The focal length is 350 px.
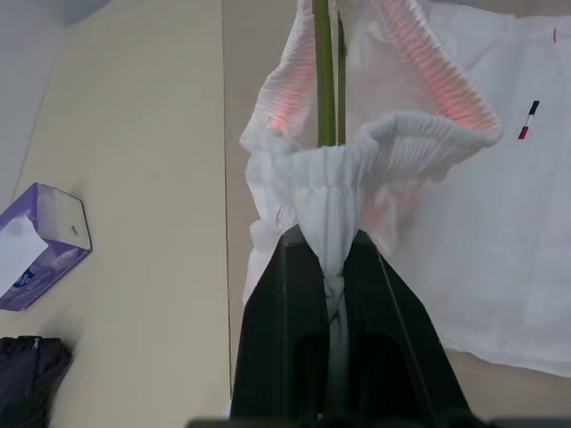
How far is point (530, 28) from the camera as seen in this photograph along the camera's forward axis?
0.859ft

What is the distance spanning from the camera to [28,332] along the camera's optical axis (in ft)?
1.299

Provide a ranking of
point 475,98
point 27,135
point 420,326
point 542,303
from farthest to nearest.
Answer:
point 27,135 → point 542,303 → point 475,98 → point 420,326

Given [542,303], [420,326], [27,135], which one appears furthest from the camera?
[27,135]

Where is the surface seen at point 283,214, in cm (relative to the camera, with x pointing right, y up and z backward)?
(-0.1, 0.0, -10.2)

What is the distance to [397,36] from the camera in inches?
4.65

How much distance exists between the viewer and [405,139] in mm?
92

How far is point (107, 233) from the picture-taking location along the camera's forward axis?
0.403 meters

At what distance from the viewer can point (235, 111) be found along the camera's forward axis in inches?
15.15

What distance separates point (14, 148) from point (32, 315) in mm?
299

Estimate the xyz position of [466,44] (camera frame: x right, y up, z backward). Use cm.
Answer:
(14.5, 13.9, -28.1)

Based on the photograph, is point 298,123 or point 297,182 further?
point 298,123

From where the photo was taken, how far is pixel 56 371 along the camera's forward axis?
0.334 meters

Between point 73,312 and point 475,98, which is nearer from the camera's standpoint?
point 475,98

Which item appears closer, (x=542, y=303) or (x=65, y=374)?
(x=542, y=303)

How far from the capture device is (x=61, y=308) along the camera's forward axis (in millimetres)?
387

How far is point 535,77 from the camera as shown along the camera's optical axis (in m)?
0.247

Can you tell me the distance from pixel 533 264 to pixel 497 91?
5.16 inches

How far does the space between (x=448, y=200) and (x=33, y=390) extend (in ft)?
1.280

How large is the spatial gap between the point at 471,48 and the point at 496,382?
0.243 meters

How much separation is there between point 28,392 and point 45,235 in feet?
0.489

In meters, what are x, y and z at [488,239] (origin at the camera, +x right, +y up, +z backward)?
(0.126, -0.015, -0.217)

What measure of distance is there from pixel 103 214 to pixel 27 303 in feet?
0.442
